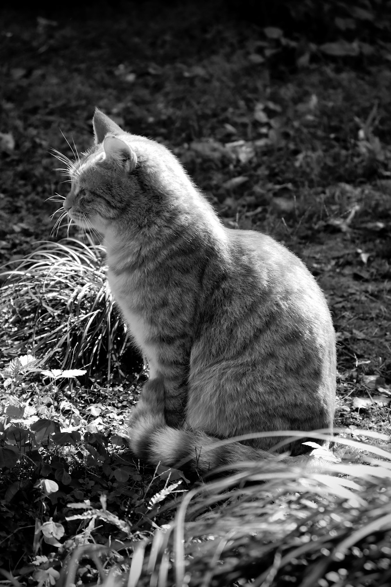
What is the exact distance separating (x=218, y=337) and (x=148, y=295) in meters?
0.44

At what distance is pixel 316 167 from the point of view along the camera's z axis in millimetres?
5859

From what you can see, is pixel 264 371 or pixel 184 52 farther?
pixel 184 52

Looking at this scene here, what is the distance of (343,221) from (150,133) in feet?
8.03

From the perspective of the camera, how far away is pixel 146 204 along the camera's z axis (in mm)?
3256

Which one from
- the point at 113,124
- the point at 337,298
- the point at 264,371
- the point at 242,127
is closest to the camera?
the point at 264,371

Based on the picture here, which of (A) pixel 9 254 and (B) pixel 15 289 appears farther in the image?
(A) pixel 9 254

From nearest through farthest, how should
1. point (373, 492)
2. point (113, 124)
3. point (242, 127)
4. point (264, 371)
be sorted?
1. point (373, 492)
2. point (264, 371)
3. point (113, 124)
4. point (242, 127)

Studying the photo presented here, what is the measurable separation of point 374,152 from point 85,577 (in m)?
4.86

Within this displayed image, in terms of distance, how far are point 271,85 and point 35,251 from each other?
4.01 meters

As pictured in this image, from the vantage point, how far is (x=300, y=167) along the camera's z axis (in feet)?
19.4

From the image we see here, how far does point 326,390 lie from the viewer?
3.11 metres

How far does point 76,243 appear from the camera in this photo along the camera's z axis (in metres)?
5.07

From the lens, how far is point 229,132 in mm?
6500

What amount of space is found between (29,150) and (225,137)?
208 cm

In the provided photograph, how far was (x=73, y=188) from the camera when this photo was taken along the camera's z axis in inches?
133

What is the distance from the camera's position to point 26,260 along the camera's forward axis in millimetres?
4387

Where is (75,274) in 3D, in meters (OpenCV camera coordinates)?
(-0.86, -0.14, 4.26)

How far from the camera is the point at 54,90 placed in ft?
23.3

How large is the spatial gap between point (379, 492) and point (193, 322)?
4.48ft

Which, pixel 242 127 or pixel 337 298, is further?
pixel 242 127

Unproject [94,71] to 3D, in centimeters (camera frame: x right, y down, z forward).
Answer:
(-128, -280, 750)

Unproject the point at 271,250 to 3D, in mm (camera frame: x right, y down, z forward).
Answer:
(439, -248, 3414)
